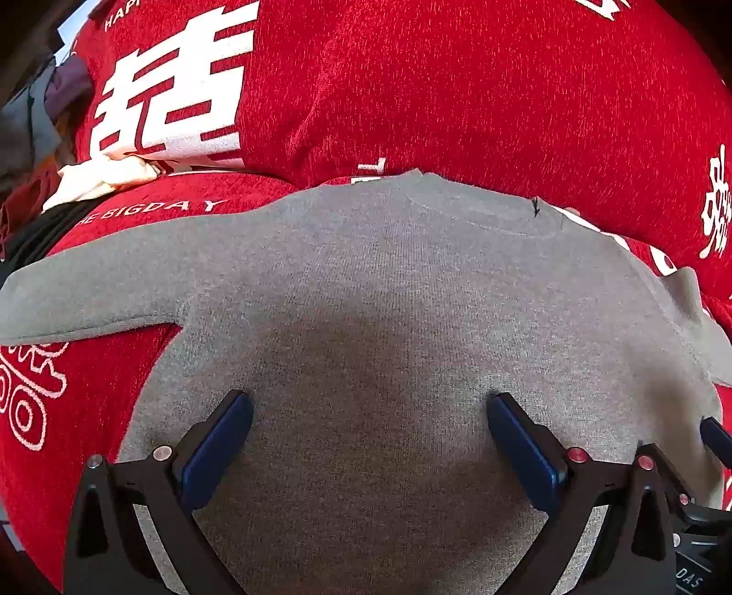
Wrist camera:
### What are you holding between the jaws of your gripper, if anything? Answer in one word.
Nothing

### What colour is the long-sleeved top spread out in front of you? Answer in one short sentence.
The long-sleeved top is grey.

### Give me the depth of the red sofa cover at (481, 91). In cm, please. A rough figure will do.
The depth is 18 cm.

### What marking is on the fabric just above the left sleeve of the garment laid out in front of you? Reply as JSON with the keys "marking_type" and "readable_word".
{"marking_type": "printed lettering", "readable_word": "BIGDAY"}

